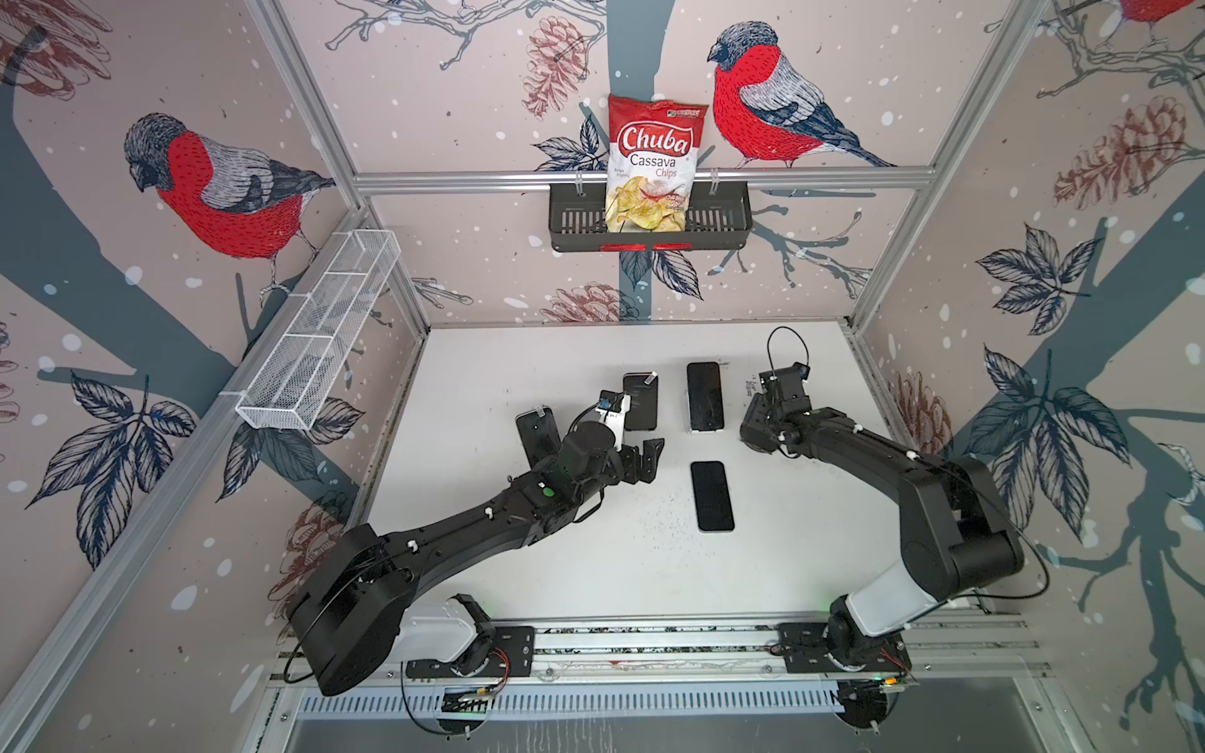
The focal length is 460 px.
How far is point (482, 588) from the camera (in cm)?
82.1
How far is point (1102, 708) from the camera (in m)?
0.651
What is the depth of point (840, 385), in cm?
111.4
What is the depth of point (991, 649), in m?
0.757
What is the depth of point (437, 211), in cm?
102.9
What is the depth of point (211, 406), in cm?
62.3
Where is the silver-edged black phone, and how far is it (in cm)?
(704, 378), 97.5 cm
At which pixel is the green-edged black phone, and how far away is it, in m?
(714, 506), 0.908 m
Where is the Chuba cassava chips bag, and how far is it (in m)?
(651, 143), 0.842 m
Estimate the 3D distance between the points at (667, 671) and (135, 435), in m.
0.795
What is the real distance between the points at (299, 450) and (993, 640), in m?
1.240
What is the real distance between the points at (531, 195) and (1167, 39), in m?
0.971
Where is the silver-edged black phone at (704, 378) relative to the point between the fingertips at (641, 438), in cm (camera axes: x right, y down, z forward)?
14.4, -10.3, 15.8
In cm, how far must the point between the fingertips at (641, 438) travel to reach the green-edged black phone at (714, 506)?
23.2
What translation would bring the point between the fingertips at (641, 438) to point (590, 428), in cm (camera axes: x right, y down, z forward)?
-8.1, -4.3, -17.6
